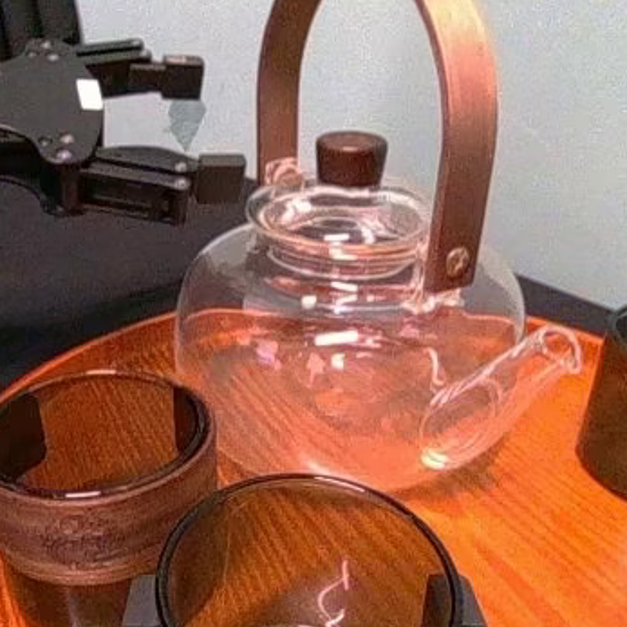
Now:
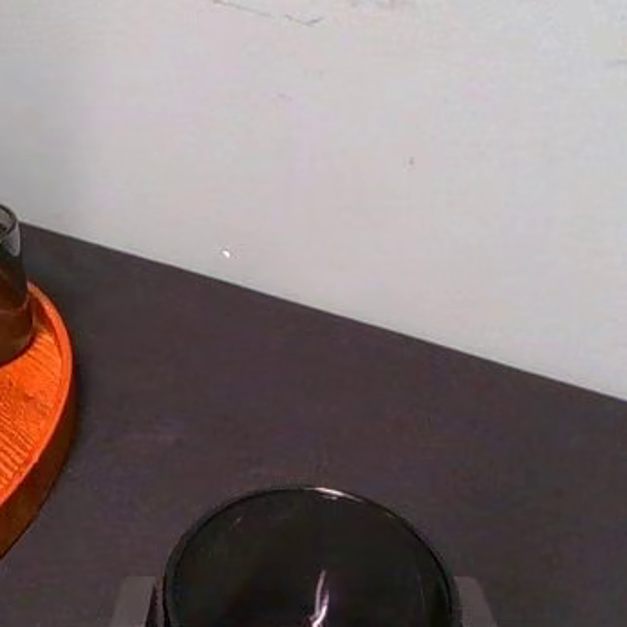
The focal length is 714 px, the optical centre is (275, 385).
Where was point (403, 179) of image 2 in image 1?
out of view
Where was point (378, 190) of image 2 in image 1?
out of view
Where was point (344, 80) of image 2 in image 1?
out of view
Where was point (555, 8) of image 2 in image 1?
out of view
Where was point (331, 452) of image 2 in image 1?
out of view
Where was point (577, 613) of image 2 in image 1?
out of view
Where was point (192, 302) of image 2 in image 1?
out of view
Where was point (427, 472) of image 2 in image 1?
out of view
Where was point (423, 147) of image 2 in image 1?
out of view
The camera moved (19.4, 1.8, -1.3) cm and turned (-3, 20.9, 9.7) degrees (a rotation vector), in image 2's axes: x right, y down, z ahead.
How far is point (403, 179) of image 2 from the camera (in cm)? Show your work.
Match in image 1: out of view, so can't triangulate
Estimated depth ≈ 34.7 cm
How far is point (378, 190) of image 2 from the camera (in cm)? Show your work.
Match in image 1: out of view, so can't triangulate
Estimated depth ≈ 35.6 cm
